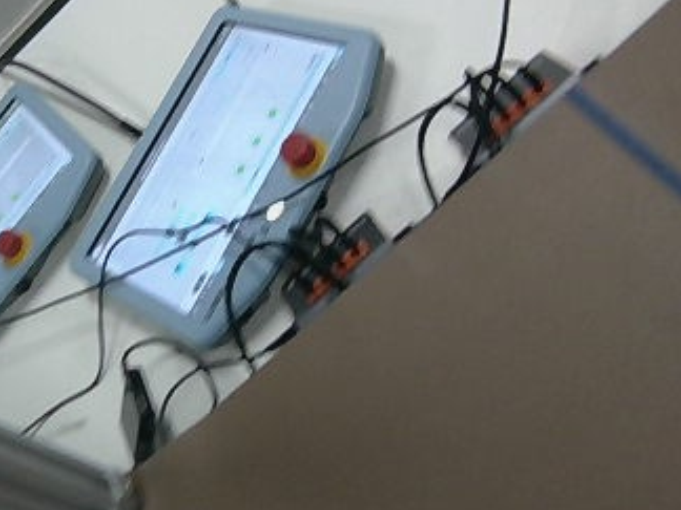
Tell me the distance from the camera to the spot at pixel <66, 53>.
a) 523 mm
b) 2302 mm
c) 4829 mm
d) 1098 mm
d
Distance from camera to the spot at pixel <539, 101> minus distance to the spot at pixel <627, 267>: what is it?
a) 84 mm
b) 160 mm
b
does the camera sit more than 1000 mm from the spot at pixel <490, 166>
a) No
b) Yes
a
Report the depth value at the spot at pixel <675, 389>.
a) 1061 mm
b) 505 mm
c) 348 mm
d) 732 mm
b
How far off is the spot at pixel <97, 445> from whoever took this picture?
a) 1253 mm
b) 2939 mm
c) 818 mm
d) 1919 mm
c
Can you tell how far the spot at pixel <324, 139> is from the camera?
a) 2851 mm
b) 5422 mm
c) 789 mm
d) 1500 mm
c
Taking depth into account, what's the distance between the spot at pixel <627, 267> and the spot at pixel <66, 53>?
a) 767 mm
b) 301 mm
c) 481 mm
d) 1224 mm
a
